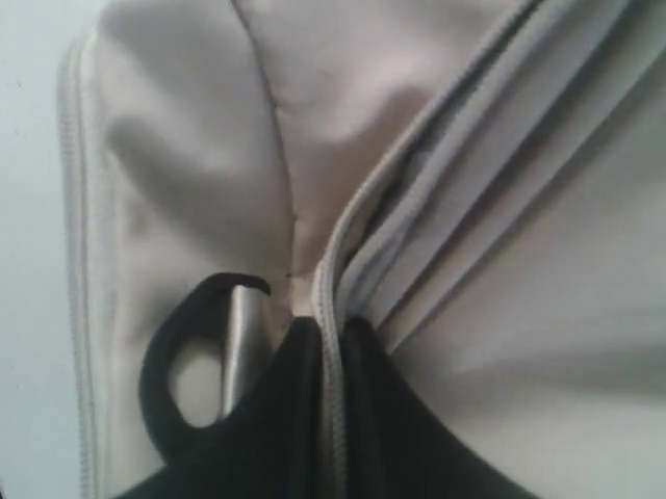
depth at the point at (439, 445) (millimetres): 73
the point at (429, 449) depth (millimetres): 71
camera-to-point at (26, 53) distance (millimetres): 222
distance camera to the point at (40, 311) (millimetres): 225
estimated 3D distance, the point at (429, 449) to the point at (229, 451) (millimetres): 27
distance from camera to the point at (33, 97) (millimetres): 222
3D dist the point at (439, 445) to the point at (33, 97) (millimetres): 224
